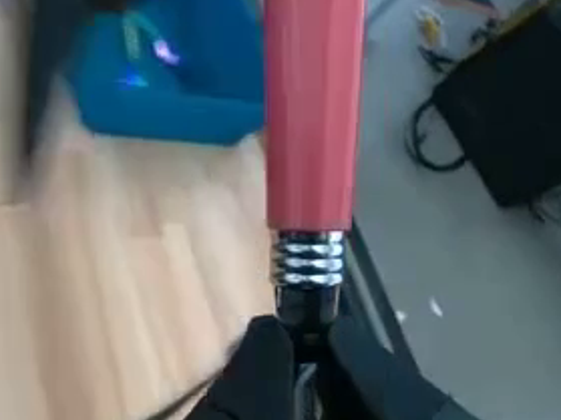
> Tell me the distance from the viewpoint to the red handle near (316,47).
0.10 m.
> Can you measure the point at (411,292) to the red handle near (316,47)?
1.98 m.
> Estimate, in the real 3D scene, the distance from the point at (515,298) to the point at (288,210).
2.39 m.
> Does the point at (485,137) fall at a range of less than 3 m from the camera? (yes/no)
Yes.
